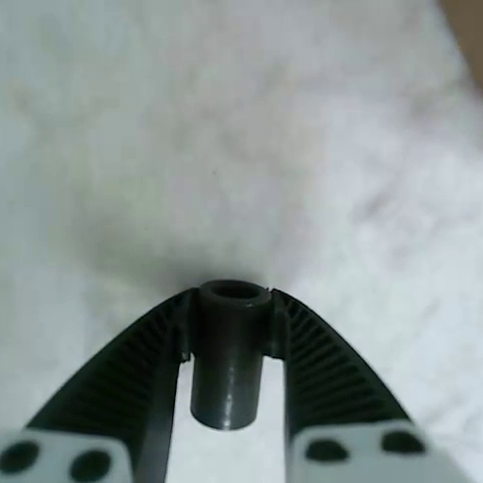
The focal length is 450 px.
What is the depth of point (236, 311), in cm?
11.3
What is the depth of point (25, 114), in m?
0.113
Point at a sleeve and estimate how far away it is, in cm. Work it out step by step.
Location: (229, 361)
Opposite edges: (237, 281), (237, 429)
Span in pixels = 429 - 281 = 148 px
Real span ≈ 3.9 cm
Distance from the camera = focal length × real span / span in pixels = 450 × 3.9 / 148 = 11.9 cm
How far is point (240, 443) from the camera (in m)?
0.148
